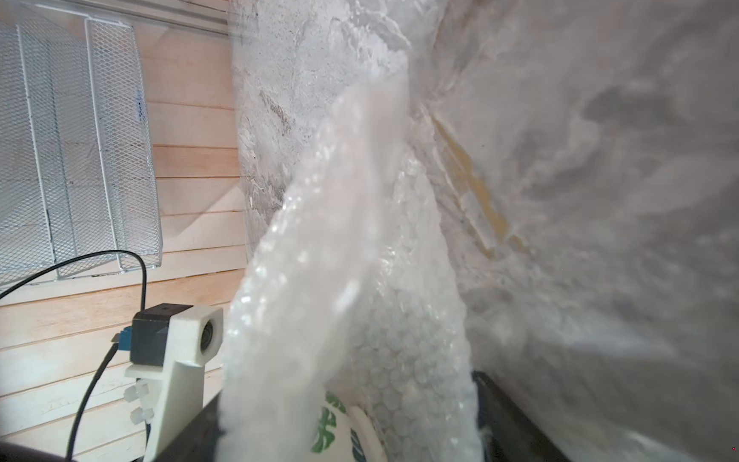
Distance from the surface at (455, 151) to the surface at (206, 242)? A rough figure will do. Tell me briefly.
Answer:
Somewhere around 59 centimeters.
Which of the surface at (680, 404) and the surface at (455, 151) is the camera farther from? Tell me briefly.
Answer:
I'd go with the surface at (455, 151).
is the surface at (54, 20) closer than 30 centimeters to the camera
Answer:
no
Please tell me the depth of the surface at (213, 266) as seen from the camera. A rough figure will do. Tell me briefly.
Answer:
It's 58 centimeters away.
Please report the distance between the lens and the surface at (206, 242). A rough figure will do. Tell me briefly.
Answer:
Roughly 57 centimeters from the viewpoint.
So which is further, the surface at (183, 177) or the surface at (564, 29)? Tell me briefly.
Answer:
That's the surface at (183, 177).
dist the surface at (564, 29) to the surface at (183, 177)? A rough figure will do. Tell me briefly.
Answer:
I'd say 61 centimeters.
